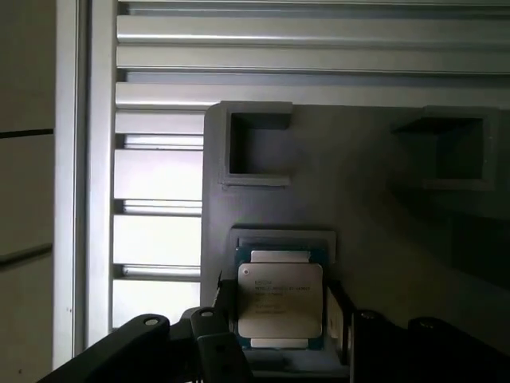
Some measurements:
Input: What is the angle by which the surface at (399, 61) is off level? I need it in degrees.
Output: 0
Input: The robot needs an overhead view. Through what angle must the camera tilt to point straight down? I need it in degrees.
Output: 2
